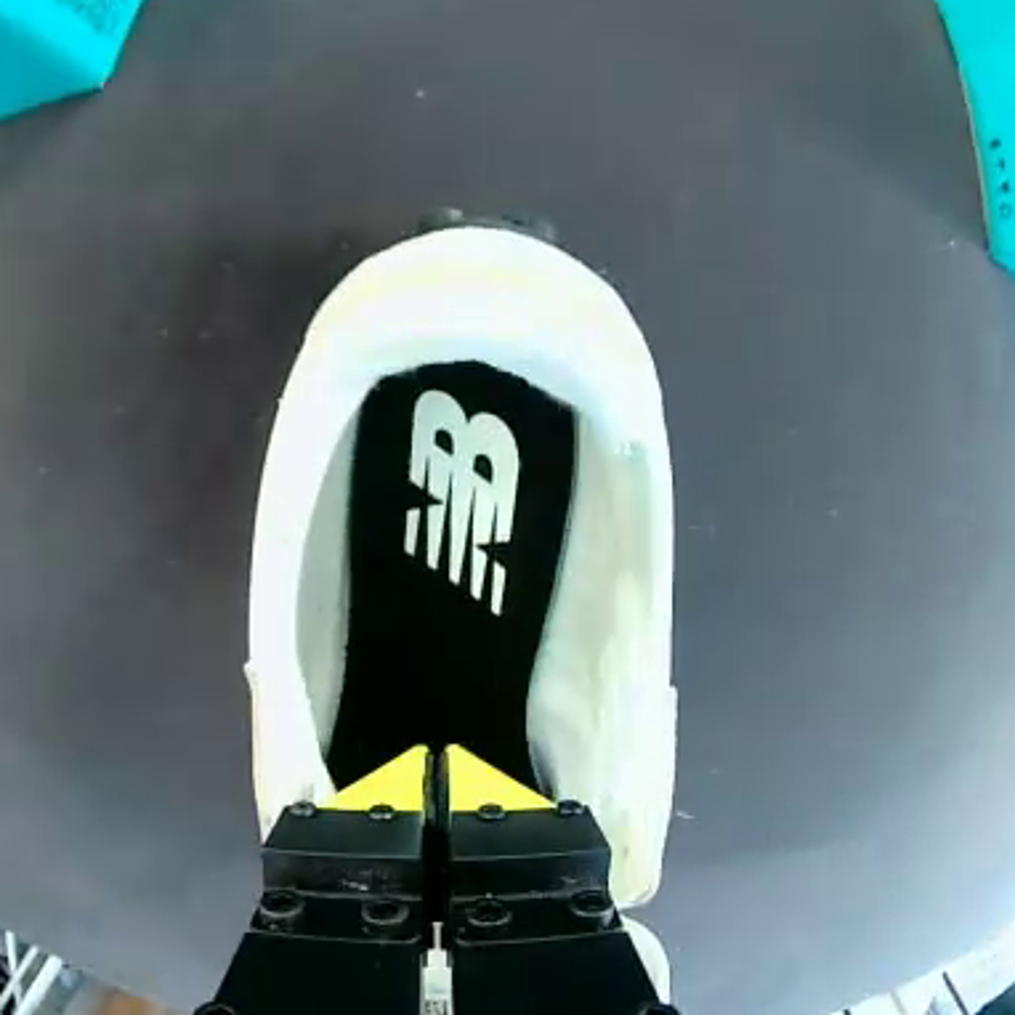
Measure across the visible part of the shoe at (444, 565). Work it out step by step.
True span ≈ 8.1 cm
Endpoints: (253, 565), (670, 565)
Span in the image = 670 - 253 = 417 px
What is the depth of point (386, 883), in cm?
7.2
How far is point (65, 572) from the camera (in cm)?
20.4
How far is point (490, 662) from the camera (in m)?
0.147
